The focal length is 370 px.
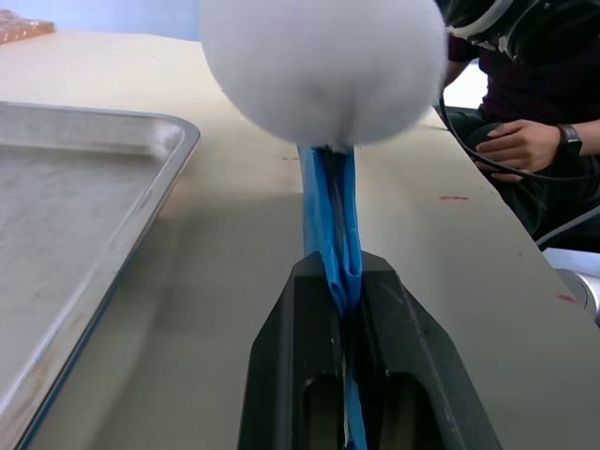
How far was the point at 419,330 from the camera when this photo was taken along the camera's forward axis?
0.212 feet

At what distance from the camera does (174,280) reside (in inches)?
6.69

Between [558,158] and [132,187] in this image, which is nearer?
[132,187]

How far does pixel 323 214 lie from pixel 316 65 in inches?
1.17

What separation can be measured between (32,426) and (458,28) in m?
0.342

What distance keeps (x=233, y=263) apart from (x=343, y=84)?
12.7cm

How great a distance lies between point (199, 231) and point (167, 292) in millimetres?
46

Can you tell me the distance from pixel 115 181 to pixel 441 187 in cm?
22.3

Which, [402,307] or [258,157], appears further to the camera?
[258,157]

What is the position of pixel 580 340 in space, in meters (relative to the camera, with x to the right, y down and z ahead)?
(0.120, 0.051, 0.158)

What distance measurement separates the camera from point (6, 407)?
0.332 ft

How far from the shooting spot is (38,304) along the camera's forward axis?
0.156 metres

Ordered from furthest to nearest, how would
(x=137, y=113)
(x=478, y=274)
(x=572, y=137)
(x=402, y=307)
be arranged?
(x=572, y=137) → (x=137, y=113) → (x=478, y=274) → (x=402, y=307)

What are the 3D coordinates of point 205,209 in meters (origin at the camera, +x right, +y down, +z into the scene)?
(-0.057, -0.008, 0.218)

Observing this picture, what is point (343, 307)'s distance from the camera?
7.2cm

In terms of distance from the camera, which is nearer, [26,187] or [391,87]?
[391,87]

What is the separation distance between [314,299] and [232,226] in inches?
5.63

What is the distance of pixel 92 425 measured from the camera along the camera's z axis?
0.117m

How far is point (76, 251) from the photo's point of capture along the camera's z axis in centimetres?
18.3

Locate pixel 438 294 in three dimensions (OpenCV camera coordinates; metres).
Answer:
(0.064, 0.033, 0.173)

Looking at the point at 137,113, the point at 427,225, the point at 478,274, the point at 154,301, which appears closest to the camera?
the point at 154,301

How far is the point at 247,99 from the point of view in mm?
76

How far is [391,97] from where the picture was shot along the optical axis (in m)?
0.072
